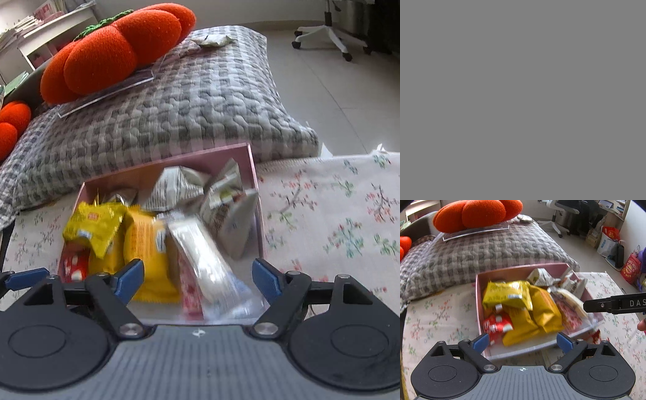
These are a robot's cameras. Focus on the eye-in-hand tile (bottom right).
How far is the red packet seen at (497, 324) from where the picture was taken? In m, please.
0.185 m.
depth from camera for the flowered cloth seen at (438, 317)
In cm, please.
22.3 cm.
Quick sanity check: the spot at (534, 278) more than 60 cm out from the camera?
No.
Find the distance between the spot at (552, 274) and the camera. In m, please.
0.319 m.
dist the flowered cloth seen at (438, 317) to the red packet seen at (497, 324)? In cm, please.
16.7 cm.
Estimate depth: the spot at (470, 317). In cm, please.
23.7 cm.
